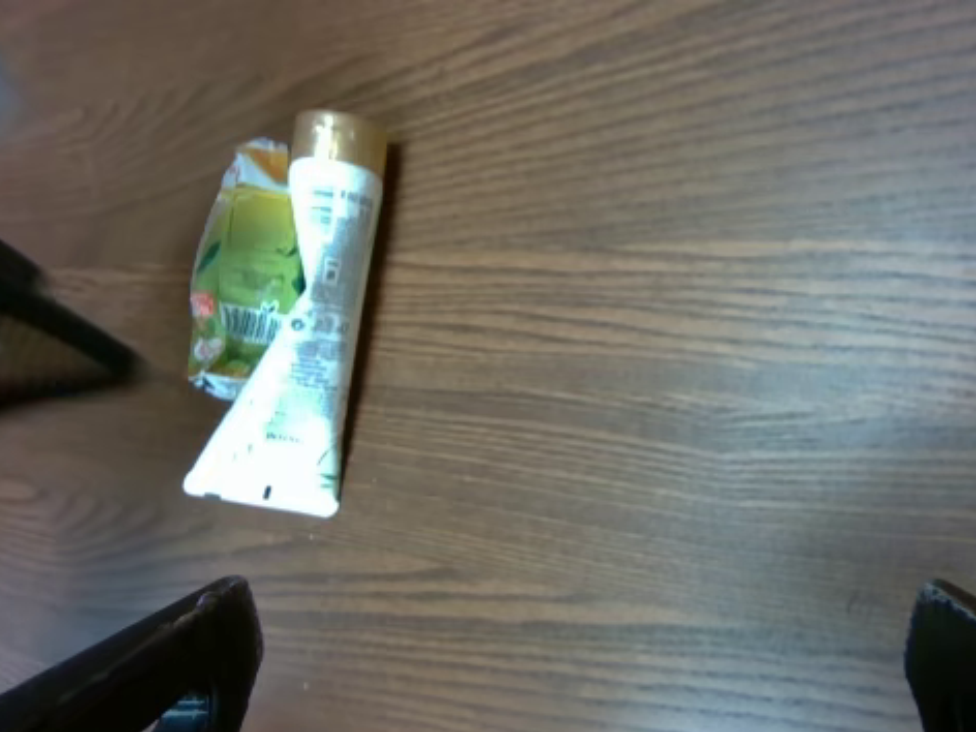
Question: The gold cap closer than 30 inches to the fingertips? Return a boolean.
Answer: True

